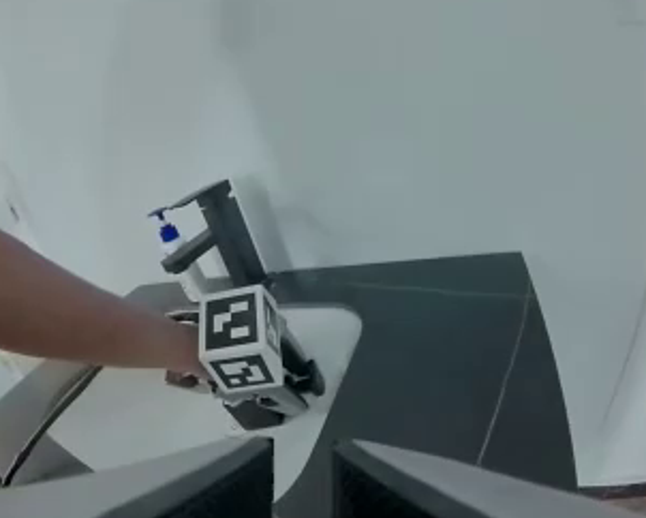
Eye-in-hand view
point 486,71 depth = 32.5 centimetres
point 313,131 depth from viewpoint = 42.6 centimetres
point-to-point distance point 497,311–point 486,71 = 26.8 centimetres
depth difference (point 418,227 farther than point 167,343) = 15.8 centimetres
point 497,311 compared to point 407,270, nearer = point 497,311
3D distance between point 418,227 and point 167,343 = 34.3 centimetres
